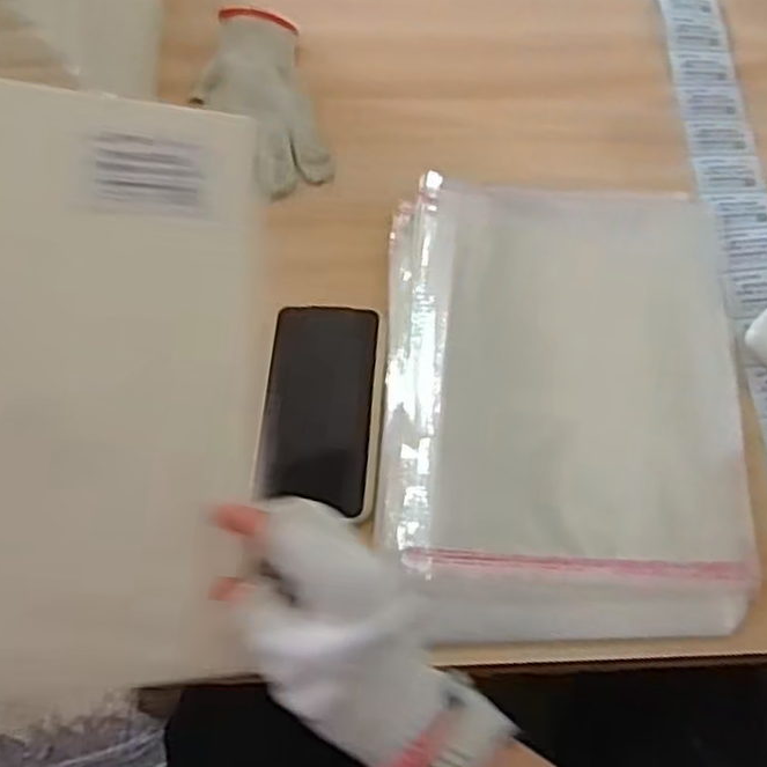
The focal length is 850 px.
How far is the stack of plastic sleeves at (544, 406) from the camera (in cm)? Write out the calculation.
Endpoints: (565, 191), (565, 639)
Real span ~ 32.3 cm
Span in the image = 639 - 191 = 448 px
Depth = focal length * real span / span in the image = 850 * 32.3 / 448 = 61.3 cm
